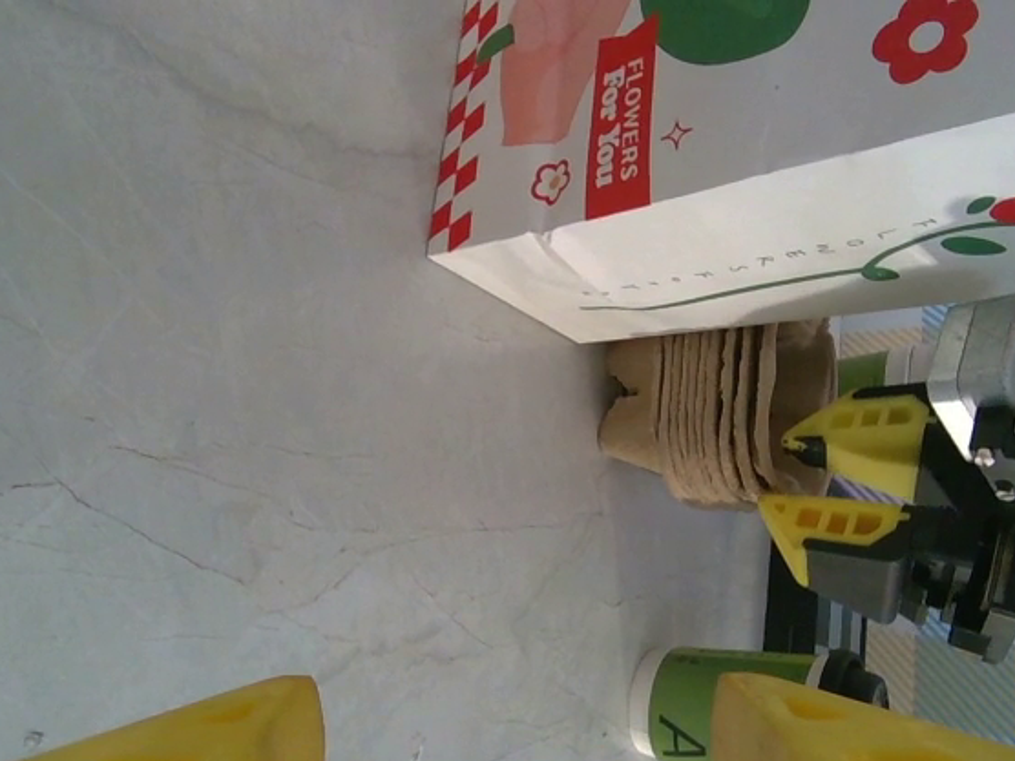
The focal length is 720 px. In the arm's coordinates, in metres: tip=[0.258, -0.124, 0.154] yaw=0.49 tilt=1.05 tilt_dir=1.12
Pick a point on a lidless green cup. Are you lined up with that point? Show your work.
Lidless green cup: pixel (672, 692)
Where the gripper would land if it went straight down: (51, 615)
Gap right in the picture ≈ 0.297 m
Gap up in the picture ≈ -0.078 m
Picture right, in the arm's axes = (cos(yaw), sin(yaw)) = (cos(0.49), sin(0.49)) = (0.882, 0.471)
Picture up, in the arm's axes = (-sin(yaw), cos(yaw)) = (-0.471, 0.882)
Move = gap right × picture right + gap up × picture up = 0.297 × (0.882, 0.471) + (-0.078) × (-0.471, 0.882) = (0.299, 0.071) m
New position = tip + move = (0.258, -0.124) + (0.299, 0.071) = (0.557, -0.053) m
Length of the move = √(0.299² + 0.071²) = 0.307 m
Lined up (within 0.02 m)? 0.307 ≥ 0.02, so no
